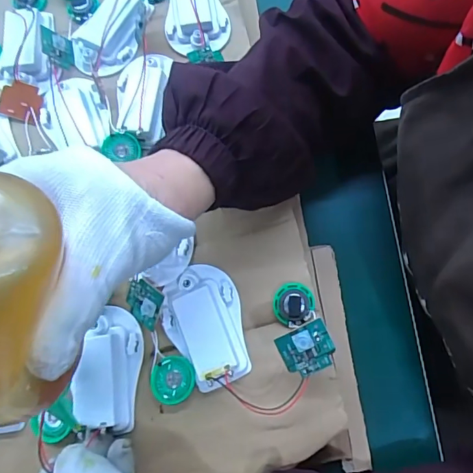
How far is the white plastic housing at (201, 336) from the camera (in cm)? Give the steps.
Opposite edges: (184, 269), (235, 380)
Actual size ≈ 8.1 cm
Size in the image = √((235 - 184)² + (380 - 269)²) = 122 px
Focal length ≈ 430 px
Distance from the camera = focal length × actual size / size in the image = 430 × 8.1 / 122 = 28.5 cm
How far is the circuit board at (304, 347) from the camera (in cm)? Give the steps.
Opposite edges: (283, 361), (331, 338)
Actual size ≈ 3.2 cm
Size in the image = √((331 - 283)² + (361 - 338)²) = 53 px
Distance from the camera = focal length × actual size / size in the image = 430 × 3.2 / 53 = 26.0 cm
